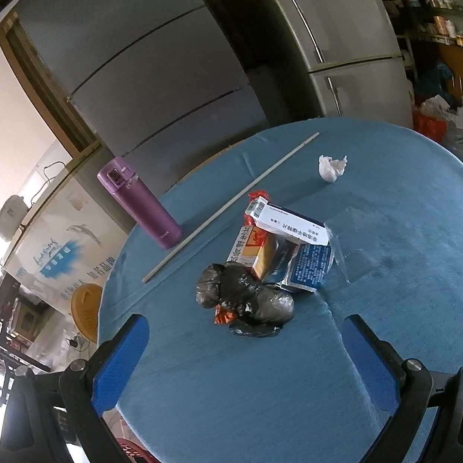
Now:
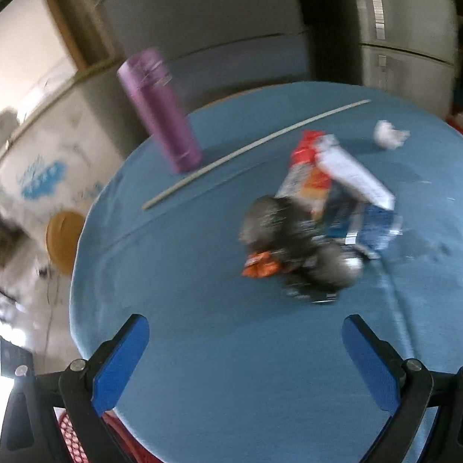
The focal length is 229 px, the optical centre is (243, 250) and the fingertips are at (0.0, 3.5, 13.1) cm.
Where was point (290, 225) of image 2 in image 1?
[228, 283]
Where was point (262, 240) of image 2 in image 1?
[210, 298]
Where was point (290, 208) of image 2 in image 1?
[226, 271]
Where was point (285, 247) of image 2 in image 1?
[226, 301]
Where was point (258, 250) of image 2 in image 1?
[211, 305]
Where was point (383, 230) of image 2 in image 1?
[318, 265]
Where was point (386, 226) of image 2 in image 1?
[323, 260]
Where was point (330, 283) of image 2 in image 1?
[267, 320]
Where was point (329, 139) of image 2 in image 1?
[261, 201]
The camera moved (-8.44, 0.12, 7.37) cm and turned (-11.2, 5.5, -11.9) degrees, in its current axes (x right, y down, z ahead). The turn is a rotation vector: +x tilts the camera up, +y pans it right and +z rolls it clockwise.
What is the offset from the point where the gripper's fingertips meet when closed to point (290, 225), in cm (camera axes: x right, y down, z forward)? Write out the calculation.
Same point in image 1: (228, 283)
Lens distortion: small
Without the rotation = (228, 283) rotated by (11.2, -5.5, 11.9) degrees = (204, 232)
Disparity in x = 204 - 290 = -86 px
Pixels from centre = 204 - 243 = -39 px
Depth = (focal length * move right - pixels from centre * move ahead) / disparity = (229 * (-8.44) - (-39) * 7.37) / (-86) = (-1932.76 - (-287.43)) / (-86) = -1645.33 / (-86) = 19.1 cm
Right of the camera = (x - centre x) * depth / focal length = (290 - 243) * 19.1 / 229 = 3.9 cm
Down from the camera = (y - centre y) * depth / focal length = (225 - 250) * 19.1 / 229 = -2.1 cm
From the fingertips = (right, down, depth) - fingertips = (3.9, -2.1, 19.1) - (0.0, 3.5, 13.1) = (3.9, -5.6, 6.0) cm
If I closed now, would that point be between the fingertips? no
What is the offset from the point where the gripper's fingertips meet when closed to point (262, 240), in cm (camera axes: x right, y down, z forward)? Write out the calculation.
Same point in image 1: (210, 298)
Lens distortion: small
Without the rotation = (210, 298) rotated by (11.2, -5.5, 11.9) degrees = (183, 243)
Disparity in x = 183 - 262 = -79 px
Pixels from centre = 183 - 243 = -60 px
Depth = (focal length * move right - pixels from centre * move ahead) / disparity = (229 * (-8.44) - (-60) * 7.37) / (-79) = (-1932.76 - (-442.2)) / (-79) = -1490.56 / (-79) = 18.9 cm
Right of the camera = (x - centre x) * depth / focal length = (262 - 243) * 18.9 / 229 = 1.6 cm
Down from the camera = (y - centre y) * depth / focal length = (240 - 250) * 18.9 / 229 = -0.8 cm
From the fingertips = (right, down, depth) - fingertips = (1.6, -0.8, 18.9) - (0.0, 3.5, 13.1) = (1.6, -4.3, 5.8) cm
If I closed now, would that point be between the fingertips? no
